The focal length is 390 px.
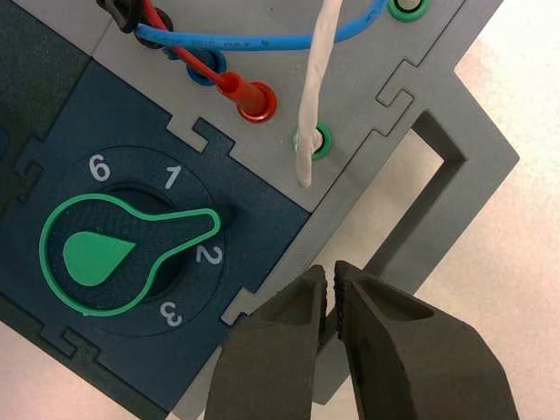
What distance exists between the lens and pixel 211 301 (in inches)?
5.84

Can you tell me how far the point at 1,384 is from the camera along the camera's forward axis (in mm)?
273

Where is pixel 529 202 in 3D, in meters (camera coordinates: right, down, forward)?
(0.141, -0.004, 0.207)

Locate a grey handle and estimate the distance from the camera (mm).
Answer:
(462, 165), 129 mm

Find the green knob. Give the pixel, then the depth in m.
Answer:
(106, 255), 0.130 m

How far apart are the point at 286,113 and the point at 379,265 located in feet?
0.216

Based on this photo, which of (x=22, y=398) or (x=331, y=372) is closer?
(x=331, y=372)

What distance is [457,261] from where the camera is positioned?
21.7 cm

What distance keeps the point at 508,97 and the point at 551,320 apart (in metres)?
0.130

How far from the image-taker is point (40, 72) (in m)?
0.148

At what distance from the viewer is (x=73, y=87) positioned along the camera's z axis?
0.147m

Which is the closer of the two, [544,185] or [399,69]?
[399,69]

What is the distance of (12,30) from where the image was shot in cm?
14.8

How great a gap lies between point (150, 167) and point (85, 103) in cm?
3.4

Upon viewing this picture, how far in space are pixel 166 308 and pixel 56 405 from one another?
184mm

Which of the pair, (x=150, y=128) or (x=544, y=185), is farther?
(x=544, y=185)

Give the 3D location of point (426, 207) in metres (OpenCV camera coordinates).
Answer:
(0.053, -0.001, 0.135)

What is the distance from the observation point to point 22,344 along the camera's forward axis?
267 mm

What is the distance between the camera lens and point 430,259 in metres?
0.135
